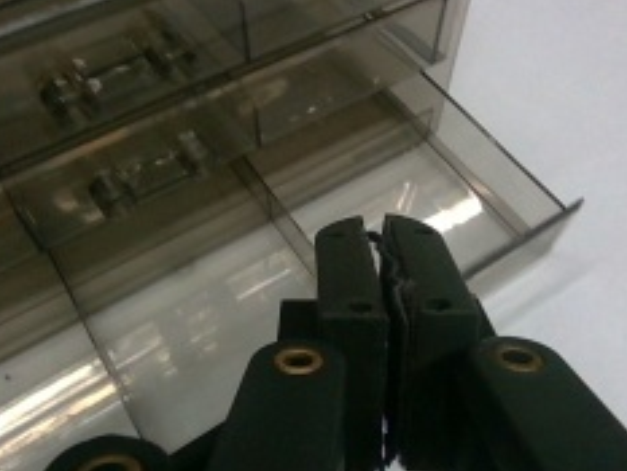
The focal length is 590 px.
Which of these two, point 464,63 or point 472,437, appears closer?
point 472,437

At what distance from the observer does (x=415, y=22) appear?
0.617 feet

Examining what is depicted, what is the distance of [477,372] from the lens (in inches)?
2.72

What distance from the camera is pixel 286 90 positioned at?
175mm

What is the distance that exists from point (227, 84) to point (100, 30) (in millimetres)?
39

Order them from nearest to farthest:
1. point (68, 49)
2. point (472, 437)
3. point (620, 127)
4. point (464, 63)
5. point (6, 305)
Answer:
point (472, 437), point (68, 49), point (6, 305), point (620, 127), point (464, 63)

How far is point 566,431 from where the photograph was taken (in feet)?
0.189

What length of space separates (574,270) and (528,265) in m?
0.016

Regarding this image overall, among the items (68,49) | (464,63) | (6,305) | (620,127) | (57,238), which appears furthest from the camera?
(464,63)

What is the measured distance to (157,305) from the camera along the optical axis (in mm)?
199

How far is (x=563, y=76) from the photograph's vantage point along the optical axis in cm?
26.5

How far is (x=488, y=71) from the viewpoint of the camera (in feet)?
0.875

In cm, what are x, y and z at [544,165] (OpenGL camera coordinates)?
(9.3, 2.8, -23.6)

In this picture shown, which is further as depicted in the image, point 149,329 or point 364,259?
point 149,329

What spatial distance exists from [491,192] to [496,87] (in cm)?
6.3

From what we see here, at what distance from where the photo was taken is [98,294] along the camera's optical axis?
0.197 meters

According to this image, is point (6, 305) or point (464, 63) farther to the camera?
point (464, 63)

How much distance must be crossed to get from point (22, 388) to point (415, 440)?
14.9 cm

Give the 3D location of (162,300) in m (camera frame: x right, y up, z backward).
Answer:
(-0.051, -0.022, -0.200)

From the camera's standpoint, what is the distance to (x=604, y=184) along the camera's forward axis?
0.230 meters

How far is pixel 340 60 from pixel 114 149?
0.073 metres

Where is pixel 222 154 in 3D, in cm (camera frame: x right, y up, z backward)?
(-2.8, 2.5, -17.9)

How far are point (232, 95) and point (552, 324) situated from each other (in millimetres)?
128
